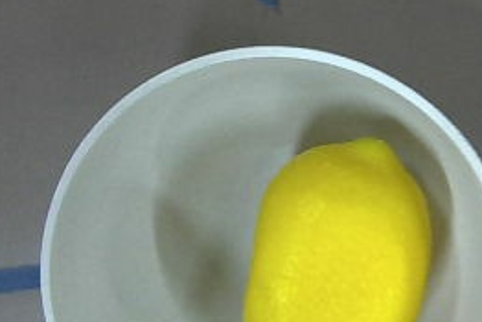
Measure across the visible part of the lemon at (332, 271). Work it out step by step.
Real size ≈ 6.0 cm
Edge pixels: (252, 259), (423, 285)
Size in pixels = √((423 - 252)² + (285 - 259)²) = 173 px
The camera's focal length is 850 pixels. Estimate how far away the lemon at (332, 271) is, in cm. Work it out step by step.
Distance from the camera = focal length × real size / size in pixels = 850 × 6.0 / 173 = 29.5 cm
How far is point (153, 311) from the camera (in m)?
0.317
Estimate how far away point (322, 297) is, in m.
0.291
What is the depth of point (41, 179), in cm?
34.5
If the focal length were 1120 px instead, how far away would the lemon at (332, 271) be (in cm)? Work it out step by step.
Distance from the camera = focal length × real size / size in pixels = 1120 × 6.0 / 173 = 38.8 cm
